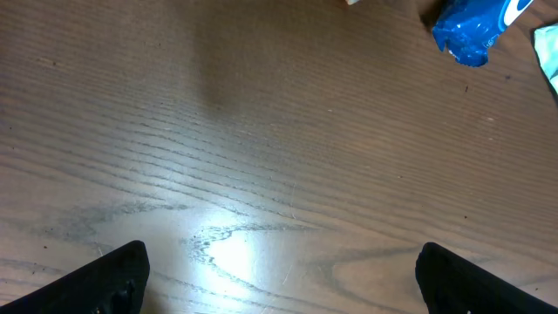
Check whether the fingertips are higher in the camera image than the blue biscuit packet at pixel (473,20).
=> No.
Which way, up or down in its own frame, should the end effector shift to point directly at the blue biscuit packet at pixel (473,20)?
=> Up.
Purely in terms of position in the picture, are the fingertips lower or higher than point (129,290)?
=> Higher.
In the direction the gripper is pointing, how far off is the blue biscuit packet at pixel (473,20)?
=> About 0.133 meters.
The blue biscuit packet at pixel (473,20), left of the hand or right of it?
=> Right.
